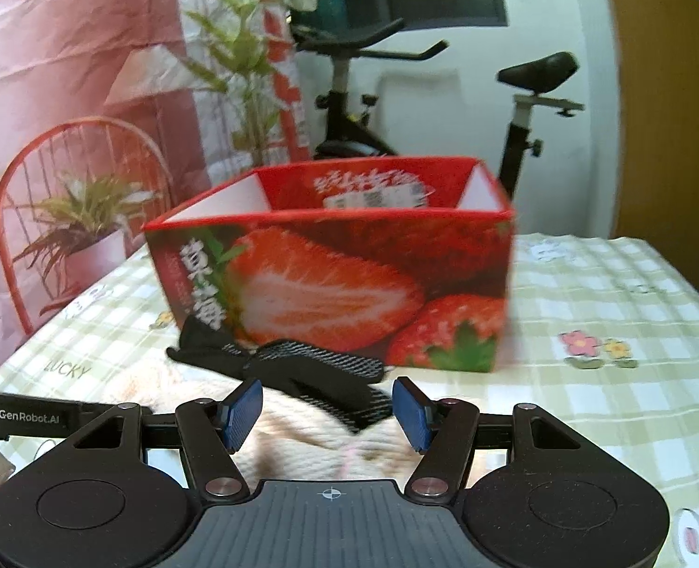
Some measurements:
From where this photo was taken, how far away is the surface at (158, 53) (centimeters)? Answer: 55.2 cm
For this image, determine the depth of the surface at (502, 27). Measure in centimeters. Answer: 87.0 cm
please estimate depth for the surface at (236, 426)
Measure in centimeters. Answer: 9.3 cm
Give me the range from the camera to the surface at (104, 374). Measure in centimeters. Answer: 29.0 cm
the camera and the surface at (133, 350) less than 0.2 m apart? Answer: no
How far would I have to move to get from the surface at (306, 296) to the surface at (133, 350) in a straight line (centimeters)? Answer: 22.1 cm
